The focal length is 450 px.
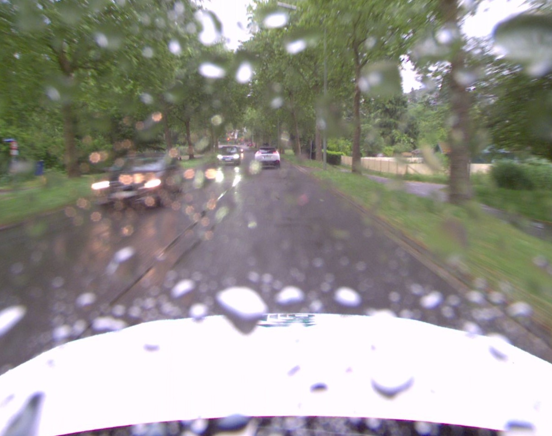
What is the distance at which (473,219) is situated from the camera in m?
9.23

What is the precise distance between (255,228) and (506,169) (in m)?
23.5

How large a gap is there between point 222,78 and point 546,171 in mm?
26690

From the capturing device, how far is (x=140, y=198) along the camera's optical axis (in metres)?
11.9

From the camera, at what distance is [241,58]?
37.1 metres

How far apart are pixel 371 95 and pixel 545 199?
18652 mm

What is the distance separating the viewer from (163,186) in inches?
476

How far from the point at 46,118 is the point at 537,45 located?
44492 mm

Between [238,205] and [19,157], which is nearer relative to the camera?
[238,205]

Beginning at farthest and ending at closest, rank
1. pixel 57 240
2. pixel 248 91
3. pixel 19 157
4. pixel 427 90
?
pixel 248 91
pixel 19 157
pixel 427 90
pixel 57 240

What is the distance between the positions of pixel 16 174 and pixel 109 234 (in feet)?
83.3

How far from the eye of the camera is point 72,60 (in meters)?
20.0

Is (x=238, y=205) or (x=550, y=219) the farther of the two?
(x=550, y=219)

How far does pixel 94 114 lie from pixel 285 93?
23127 millimetres

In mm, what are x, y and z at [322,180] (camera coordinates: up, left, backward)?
(1591, -1963, -18742)

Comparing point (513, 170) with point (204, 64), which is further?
point (204, 64)

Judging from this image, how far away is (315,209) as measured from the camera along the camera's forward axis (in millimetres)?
10757

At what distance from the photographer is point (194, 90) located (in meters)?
39.8

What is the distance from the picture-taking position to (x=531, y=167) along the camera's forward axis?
27821 millimetres

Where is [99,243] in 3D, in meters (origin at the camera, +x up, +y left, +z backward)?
(-0.59, 4.53, -11.62)

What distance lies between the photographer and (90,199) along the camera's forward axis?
44.3ft

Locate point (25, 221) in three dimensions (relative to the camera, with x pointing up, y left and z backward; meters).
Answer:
(-0.03, 5.46, -9.81)

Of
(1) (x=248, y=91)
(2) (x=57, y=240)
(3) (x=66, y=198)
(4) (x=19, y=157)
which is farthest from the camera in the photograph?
(1) (x=248, y=91)
